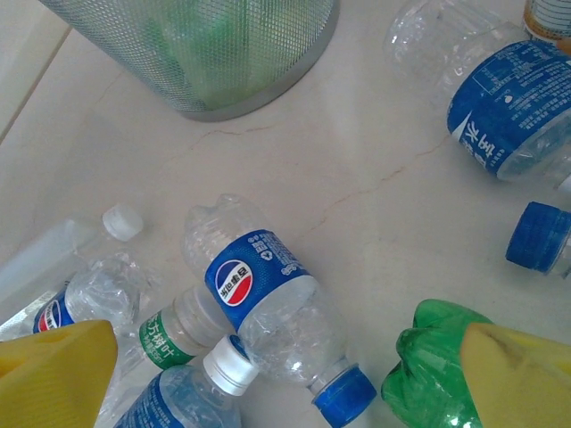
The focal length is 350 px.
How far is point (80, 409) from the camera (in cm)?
8.1
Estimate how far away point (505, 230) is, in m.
0.20
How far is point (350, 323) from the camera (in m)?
0.22
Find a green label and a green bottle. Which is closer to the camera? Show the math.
Green label: pixel (161, 349), depth ≈ 22.1 cm
Green bottle: pixel (425, 391), depth ≈ 14.9 cm
Compare the depths: 14.9 < 22.1
Closer to the camera: green bottle
